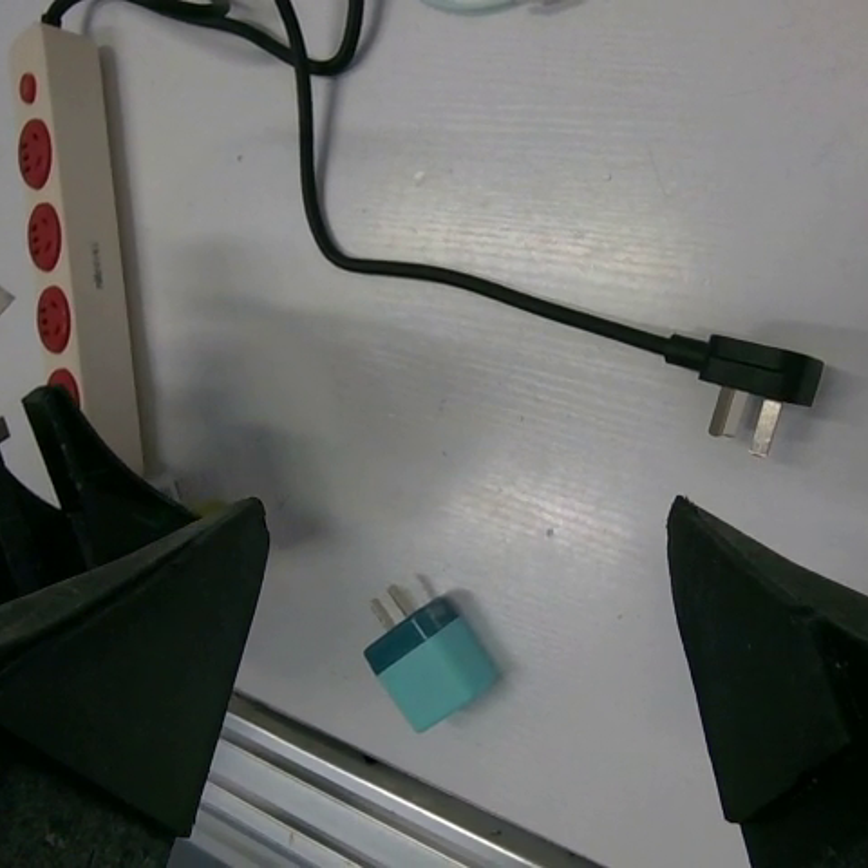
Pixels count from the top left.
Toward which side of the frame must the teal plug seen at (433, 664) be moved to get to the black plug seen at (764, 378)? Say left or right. right
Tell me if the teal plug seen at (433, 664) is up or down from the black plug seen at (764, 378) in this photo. down
